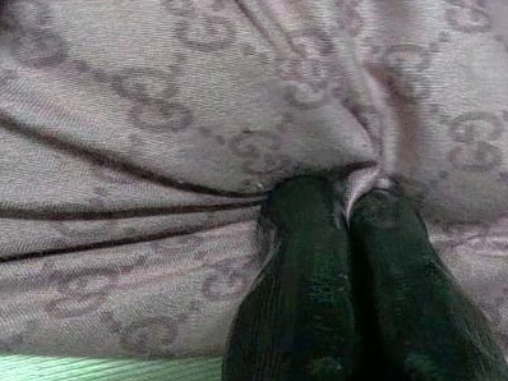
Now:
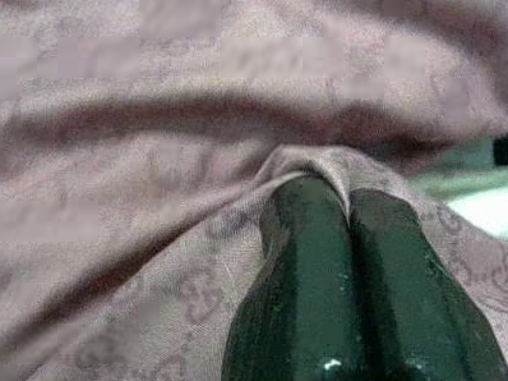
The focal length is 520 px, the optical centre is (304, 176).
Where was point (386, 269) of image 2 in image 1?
on the gripper
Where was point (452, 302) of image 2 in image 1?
on the gripper
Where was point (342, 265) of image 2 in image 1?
on the gripper
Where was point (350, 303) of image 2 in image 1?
on the gripper
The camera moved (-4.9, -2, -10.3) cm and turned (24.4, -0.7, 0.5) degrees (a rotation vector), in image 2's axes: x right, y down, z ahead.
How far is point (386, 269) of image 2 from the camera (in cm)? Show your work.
Match in image 1: it moves with the camera, so can't triangulate
Depth: about 6.8 cm
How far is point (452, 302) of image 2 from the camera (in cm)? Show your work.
Match in image 1: it moves with the camera, so can't triangulate
Depth: about 6.5 cm
